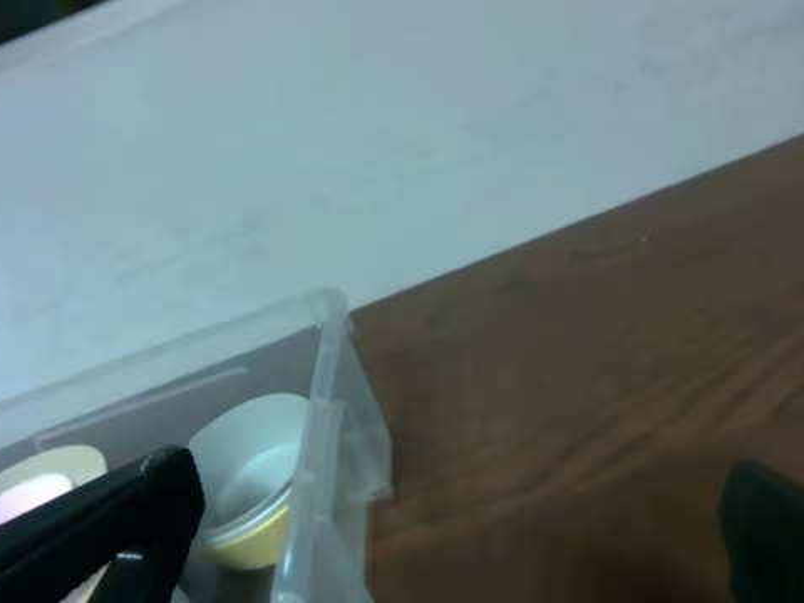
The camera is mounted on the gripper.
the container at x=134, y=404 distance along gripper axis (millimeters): 273
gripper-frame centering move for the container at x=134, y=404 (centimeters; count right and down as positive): -24.8, 17.6
